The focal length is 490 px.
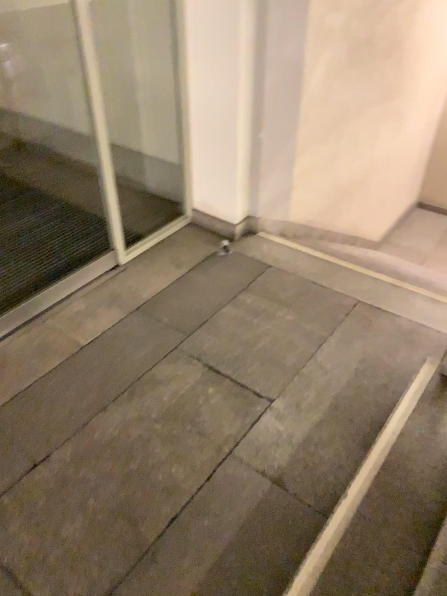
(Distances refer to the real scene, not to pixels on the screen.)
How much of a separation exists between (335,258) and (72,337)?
1743 mm

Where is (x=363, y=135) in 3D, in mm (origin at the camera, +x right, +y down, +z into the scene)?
(1280, -1425, 4465)

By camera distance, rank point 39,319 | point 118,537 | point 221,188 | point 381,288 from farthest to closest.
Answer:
point 221,188 → point 381,288 → point 39,319 → point 118,537

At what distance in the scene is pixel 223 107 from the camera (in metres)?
2.74

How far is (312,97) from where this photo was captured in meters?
3.56

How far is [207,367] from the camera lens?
2.27 m

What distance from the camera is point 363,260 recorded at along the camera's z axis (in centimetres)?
343

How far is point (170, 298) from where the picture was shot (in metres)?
2.68

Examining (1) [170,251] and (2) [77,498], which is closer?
(2) [77,498]

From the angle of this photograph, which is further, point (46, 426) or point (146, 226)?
point (146, 226)

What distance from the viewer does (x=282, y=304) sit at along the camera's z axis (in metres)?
2.62

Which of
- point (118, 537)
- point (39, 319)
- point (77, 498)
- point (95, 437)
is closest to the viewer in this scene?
point (118, 537)

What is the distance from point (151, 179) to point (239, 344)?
63.1 inches

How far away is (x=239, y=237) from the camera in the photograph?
10.5ft

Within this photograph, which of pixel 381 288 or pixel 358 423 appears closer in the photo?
pixel 358 423

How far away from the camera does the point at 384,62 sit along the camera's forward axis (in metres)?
4.09

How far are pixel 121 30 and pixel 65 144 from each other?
1152 millimetres

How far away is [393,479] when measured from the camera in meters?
1.64

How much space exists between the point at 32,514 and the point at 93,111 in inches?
93.6

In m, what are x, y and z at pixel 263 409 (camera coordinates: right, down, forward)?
(0.17, 0.50, 2.08)

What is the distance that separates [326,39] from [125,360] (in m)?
2.45

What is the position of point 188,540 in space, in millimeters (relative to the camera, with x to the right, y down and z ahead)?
(-113, 831, 1640)

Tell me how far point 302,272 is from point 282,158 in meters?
0.98
